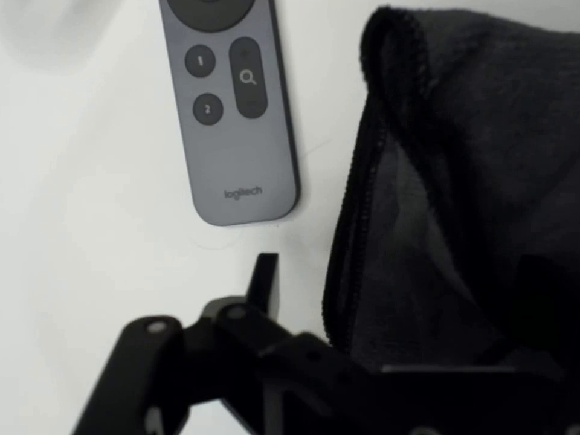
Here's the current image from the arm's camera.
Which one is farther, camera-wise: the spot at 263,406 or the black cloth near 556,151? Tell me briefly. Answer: The more distant is the black cloth near 556,151.
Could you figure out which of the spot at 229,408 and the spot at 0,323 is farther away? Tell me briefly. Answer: The spot at 0,323 lies farther out.
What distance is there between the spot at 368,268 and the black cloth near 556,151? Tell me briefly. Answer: Approximately 8.4 centimeters.
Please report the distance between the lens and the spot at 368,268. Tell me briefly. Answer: About 18.9 centimeters from the camera.
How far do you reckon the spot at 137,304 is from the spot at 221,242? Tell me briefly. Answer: Around 5.3 centimeters, point to point.
